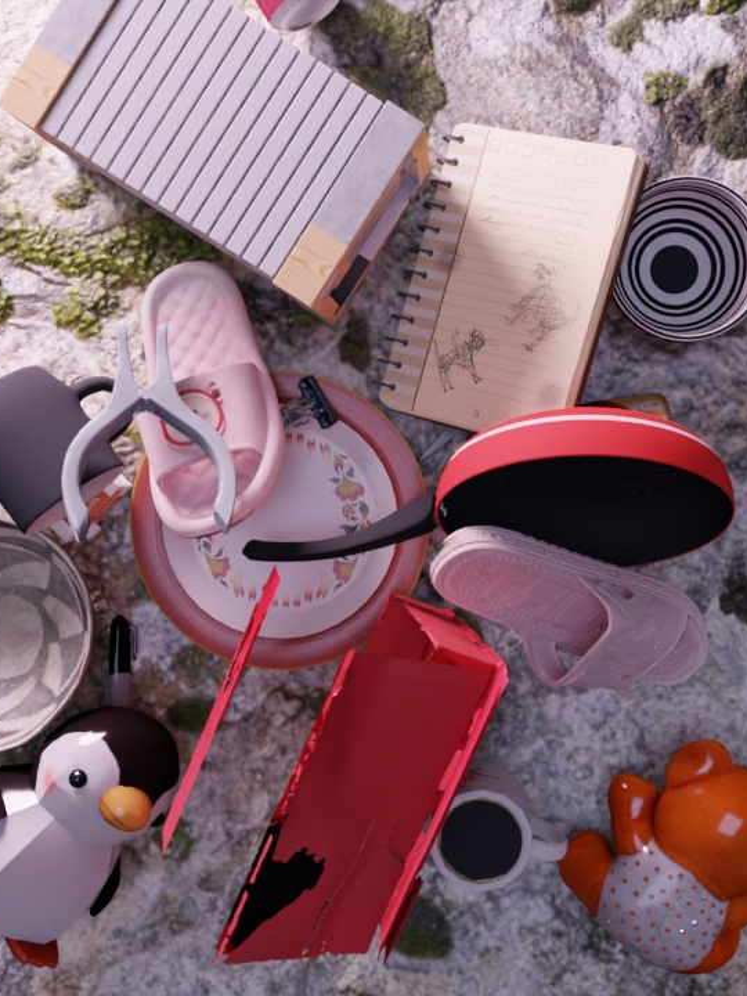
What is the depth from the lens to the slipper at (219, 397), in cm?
93.3
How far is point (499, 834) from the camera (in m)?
0.925
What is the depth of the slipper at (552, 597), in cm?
91.8
